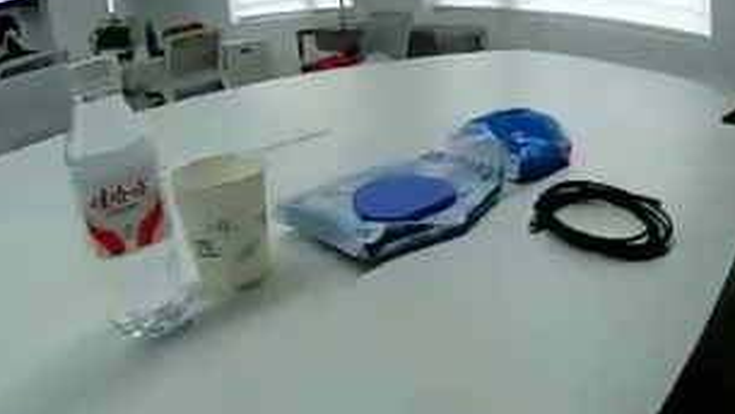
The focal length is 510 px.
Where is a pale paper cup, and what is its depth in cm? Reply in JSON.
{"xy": [222, 222], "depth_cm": 32.9}
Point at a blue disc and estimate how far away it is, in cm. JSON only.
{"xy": [396, 205], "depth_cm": 43.4}
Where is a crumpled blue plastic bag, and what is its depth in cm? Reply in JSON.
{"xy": [512, 140], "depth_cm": 52.0}
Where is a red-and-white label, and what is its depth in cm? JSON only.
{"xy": [119, 200], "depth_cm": 26.5}
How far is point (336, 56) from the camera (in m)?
2.83
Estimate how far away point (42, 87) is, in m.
1.14
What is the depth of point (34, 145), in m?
0.91
